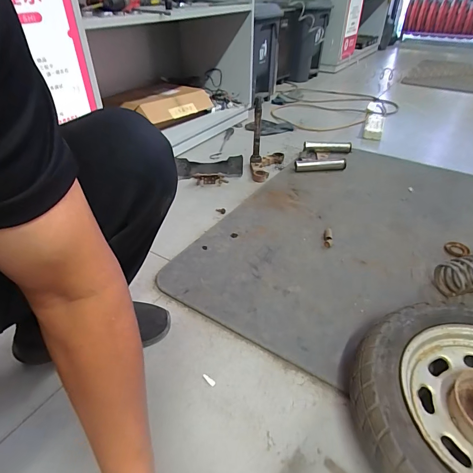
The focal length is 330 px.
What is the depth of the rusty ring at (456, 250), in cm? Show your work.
Opposite edges: (443, 249), (469, 249)
Physical span ≈ 6.4 cm
Span in the image = 469 - 443 = 26 px
Depth = focal length * physical span / span in the image = 330 * 6.4 / 26 = 81.2 cm
